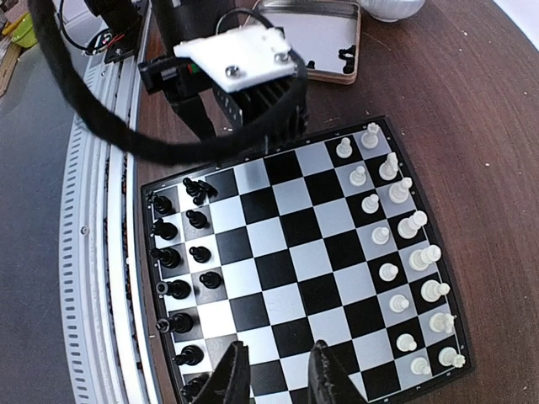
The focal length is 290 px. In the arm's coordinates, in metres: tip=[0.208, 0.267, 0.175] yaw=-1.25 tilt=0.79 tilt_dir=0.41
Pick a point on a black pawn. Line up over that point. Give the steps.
Black pawn: at (210, 279)
Going straight down, the gripper lands at: (294, 325)
Error right in the image: about -0.072 m
Error up in the image: about 0.040 m
Image right, in the arm's axes = (cos(yaw), sin(yaw)) = (cos(-1.25), sin(-1.25)) = (0.315, -0.949)
Image up, in the arm's axes = (-sin(yaw), cos(yaw)) = (0.949, 0.315)
Move = error right * image right + error up * image up = -0.072 * (0.315, -0.949) + 0.040 * (0.949, 0.315) = (0.015, 0.081) m
Target = tip + move = (0.208, 0.267) + (0.015, 0.081) = (0.223, 0.348) m
Distance to move = sqrt(0.015^2 + 0.081^2) = 0.082 m
Lined up before the move (within 0.02 m)? 0.082 >= 0.02, so no
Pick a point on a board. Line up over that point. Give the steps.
Board: at (296, 258)
Going straight down, the gripper lands at: (294, 325)
Error right in the image: about 0.004 m
Error up in the image: about 0.059 m
Image right, in the arm's axes = (cos(yaw), sin(yaw)) = (cos(-1.25), sin(-1.25)) = (0.315, -0.949)
Image up, in the arm's axes = (-sin(yaw), cos(yaw)) = (0.949, 0.315)
Move = error right * image right + error up * image up = 0.004 * (0.315, -0.949) + 0.059 * (0.949, 0.315) = (0.057, 0.015) m
Target = tip + move = (0.208, 0.267) + (0.057, 0.015) = (0.265, 0.282) m
Distance to move = sqrt(0.057^2 + 0.015^2) = 0.059 m
Lined up before the move (within 0.02 m)? 0.059 >= 0.02, so no
